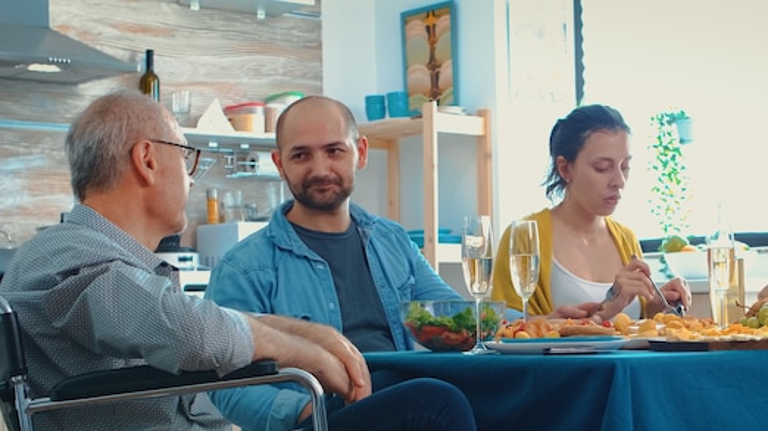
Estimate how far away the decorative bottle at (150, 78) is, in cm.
518.4
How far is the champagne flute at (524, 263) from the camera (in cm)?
226.8
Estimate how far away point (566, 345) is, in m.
2.072
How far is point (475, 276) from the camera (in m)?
2.230
